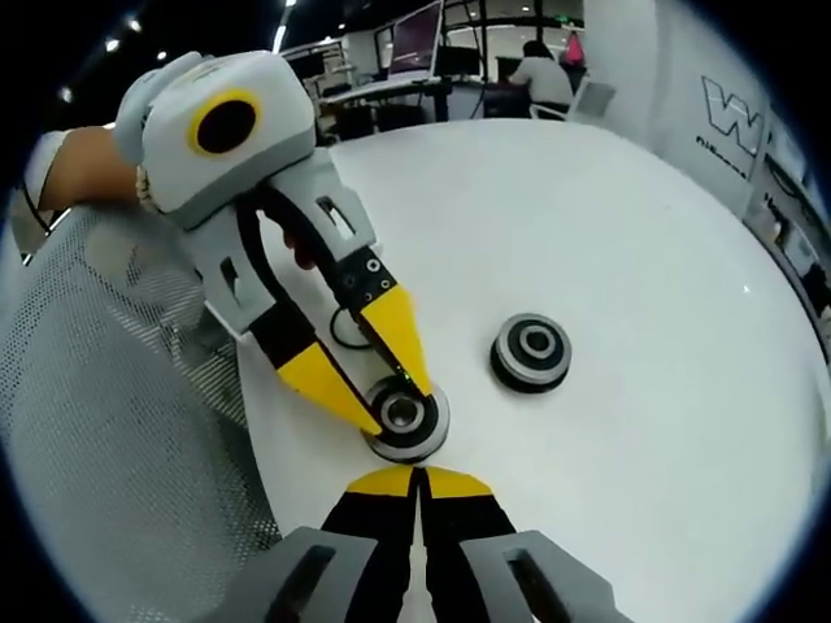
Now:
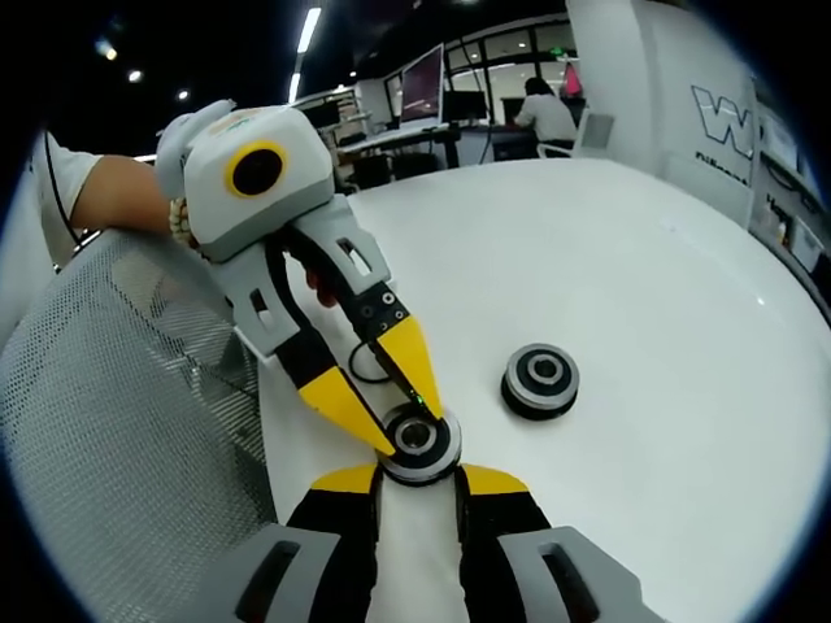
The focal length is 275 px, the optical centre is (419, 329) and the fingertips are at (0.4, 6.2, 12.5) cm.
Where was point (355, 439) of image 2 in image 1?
[338, 419]
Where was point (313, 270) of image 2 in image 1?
[290, 231]
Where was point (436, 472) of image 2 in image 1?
[424, 451]
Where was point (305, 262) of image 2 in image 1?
[282, 222]
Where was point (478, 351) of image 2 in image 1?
[466, 315]
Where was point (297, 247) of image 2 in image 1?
[273, 206]
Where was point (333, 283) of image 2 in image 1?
[311, 247]
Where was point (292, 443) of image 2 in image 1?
[275, 416]
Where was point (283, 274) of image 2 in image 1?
[257, 238]
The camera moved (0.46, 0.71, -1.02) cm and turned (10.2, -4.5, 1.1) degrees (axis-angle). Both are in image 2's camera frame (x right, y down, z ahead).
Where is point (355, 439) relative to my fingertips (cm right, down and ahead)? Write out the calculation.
Match in image 1: (338, 419)
Lens distortion: too large to triangulate
Depth ≈ 14.3 cm
Right of the camera ≈ -3.6 cm
Down from the camera ≈ 6.2 cm
From the fingertips = (right, down, depth) − fingertips = (-3.6, 6.2, 14.3) − (0.4, 6.2, 12.5) = (-4.0, 0.0, 1.8) cm
Would the fingertips close on that exact spot? no
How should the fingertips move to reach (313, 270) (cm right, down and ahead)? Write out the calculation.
Match in image 1: (290, 231)
Lens distortion: too large to triangulate
Depth ≈ 14.4 cm
Right of the camera ≈ -5.9 cm
Down from the camera ≈ -3.3 cm
From the fingertips = (right, down, depth) − fingertips = (-5.9, -3.3, 14.4) − (0.4, 6.2, 12.5) = (-6.3, -9.5, 1.9) cm
Would the fingertips close on that exact spot? no
